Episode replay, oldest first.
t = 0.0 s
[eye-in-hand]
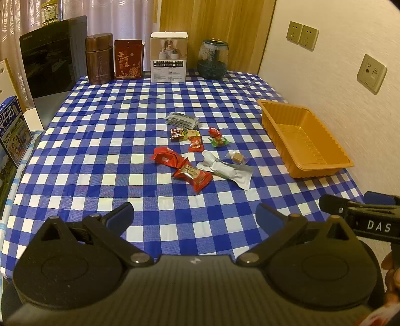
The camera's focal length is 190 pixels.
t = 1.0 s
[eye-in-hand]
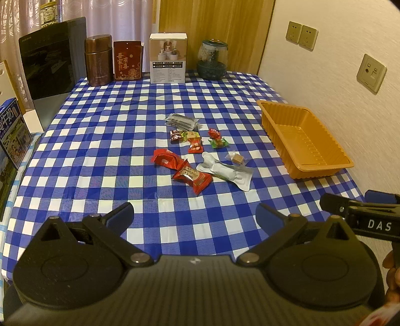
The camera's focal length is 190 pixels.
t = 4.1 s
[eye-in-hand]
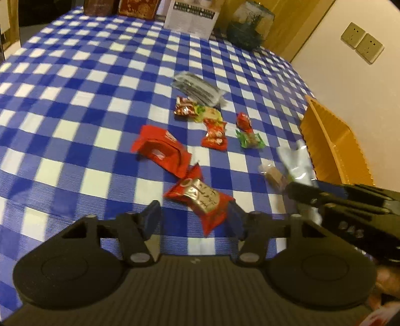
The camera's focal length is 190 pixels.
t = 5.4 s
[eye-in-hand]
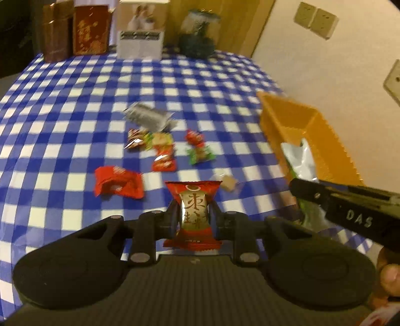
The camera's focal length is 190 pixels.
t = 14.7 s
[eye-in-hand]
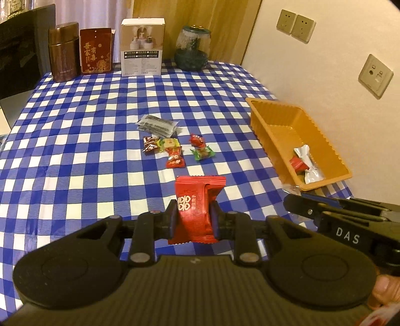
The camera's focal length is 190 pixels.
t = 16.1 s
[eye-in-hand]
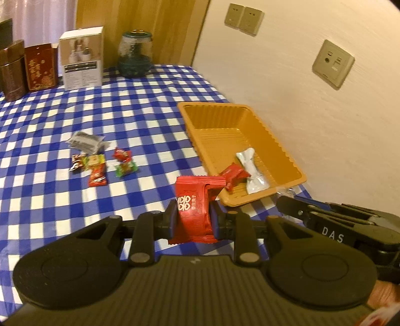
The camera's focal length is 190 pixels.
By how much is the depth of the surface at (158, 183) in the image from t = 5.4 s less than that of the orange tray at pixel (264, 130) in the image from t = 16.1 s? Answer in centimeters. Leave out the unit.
19.2
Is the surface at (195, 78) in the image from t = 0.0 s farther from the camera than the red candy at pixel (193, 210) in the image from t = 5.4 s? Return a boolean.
true
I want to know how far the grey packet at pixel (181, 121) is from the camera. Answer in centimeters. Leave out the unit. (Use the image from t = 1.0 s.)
47.8
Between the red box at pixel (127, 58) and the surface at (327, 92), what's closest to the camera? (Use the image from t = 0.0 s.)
surface at (327, 92)
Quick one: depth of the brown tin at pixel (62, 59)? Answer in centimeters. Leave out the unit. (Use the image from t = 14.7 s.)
42.9
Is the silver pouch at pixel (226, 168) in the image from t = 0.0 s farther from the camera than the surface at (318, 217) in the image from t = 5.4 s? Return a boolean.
true
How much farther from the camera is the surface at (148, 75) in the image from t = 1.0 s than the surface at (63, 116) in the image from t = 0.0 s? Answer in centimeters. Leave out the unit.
26.5
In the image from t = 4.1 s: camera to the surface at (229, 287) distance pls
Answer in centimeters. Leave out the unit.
4.6
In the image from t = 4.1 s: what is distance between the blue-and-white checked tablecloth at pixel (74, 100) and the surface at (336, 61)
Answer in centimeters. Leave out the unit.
74.6
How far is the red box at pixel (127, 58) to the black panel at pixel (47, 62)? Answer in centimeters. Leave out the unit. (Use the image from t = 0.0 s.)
50.0
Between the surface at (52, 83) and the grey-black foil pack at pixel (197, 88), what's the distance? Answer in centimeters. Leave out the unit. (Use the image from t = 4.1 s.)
23.1
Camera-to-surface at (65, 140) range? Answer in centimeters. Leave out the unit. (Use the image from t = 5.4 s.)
26.0
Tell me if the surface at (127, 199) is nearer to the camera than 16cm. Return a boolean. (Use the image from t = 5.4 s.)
false
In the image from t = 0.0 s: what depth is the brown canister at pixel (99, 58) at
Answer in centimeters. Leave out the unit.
56.5
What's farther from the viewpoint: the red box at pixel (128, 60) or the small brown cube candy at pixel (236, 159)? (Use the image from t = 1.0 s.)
red box
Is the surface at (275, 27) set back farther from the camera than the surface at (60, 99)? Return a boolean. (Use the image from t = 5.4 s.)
true
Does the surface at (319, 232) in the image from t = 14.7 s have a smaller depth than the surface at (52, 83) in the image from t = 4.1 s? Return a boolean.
true
